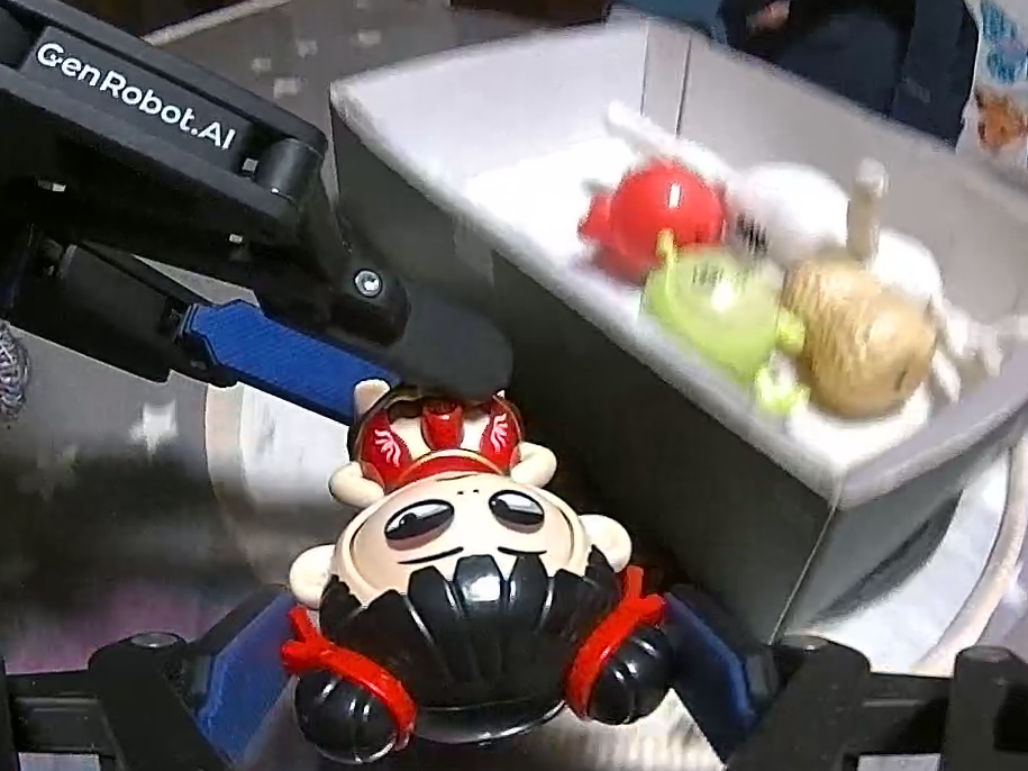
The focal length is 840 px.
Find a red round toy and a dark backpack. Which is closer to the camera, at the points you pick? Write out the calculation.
Red round toy: pixel (661, 196), depth ≈ 31.7 cm
Dark backpack: pixel (873, 28), depth ≈ 108.1 cm
Comparison: 31.7 < 108.1
Closer: red round toy
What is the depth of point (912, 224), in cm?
32.1
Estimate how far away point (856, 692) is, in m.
0.083
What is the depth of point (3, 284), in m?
0.155
